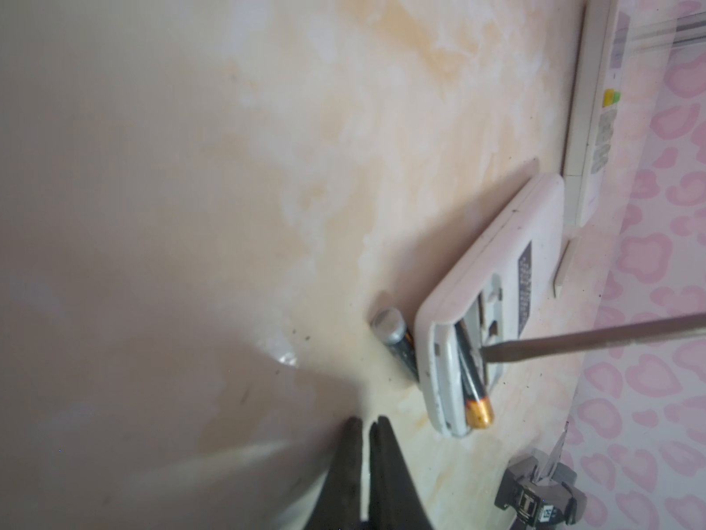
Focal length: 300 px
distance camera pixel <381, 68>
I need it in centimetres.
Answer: Roughly 7.4 cm.
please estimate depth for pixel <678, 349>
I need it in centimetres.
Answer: Pixel <678, 349> sits about 51.2 cm away.
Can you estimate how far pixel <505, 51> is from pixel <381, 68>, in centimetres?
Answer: Somewhere around 7.3 cm.
